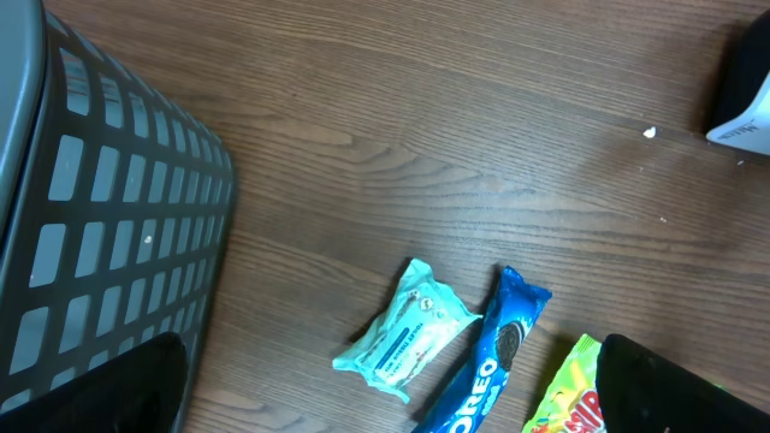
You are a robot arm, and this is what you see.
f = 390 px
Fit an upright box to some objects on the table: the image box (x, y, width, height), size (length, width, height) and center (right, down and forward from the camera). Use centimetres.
1. teal tissue packet: [332, 259, 149, 144], [12.2, 7.4, 4.2], [2.0, 10.9, 36.5] cm

